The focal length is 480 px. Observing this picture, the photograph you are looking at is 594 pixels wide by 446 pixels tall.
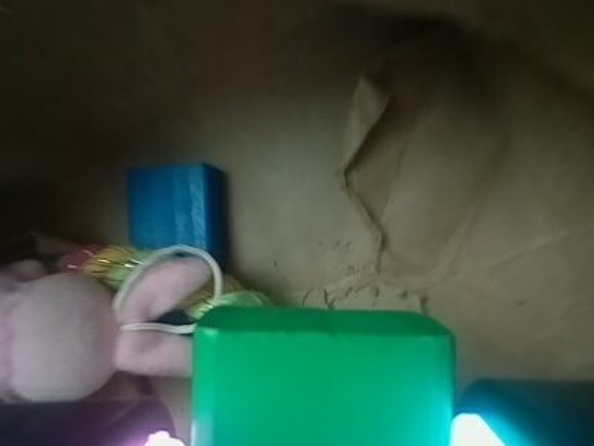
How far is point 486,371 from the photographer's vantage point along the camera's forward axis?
0.474 feet

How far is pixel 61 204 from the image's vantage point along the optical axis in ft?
0.554

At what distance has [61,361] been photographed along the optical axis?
4.41 inches

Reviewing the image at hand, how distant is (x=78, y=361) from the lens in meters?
0.114

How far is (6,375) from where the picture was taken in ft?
0.360

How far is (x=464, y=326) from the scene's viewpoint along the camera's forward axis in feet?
0.477

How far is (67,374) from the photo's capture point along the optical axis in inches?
4.45

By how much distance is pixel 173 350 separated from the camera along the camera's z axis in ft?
0.412
